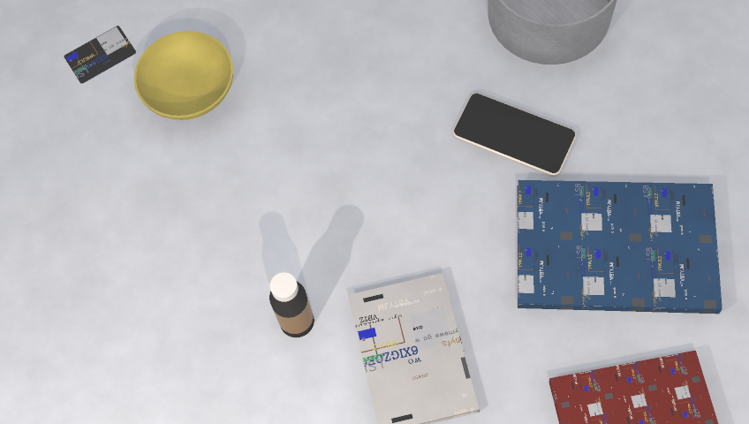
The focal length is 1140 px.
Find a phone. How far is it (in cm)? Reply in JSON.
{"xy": [514, 134], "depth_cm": 145.6}
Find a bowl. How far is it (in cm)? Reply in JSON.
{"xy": [184, 75], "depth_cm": 152.5}
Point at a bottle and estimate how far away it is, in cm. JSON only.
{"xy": [291, 306], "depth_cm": 128.2}
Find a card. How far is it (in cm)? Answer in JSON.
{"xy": [100, 54], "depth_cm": 155.0}
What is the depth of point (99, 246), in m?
1.435
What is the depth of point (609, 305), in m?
1.348
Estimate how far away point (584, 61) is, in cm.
150.3
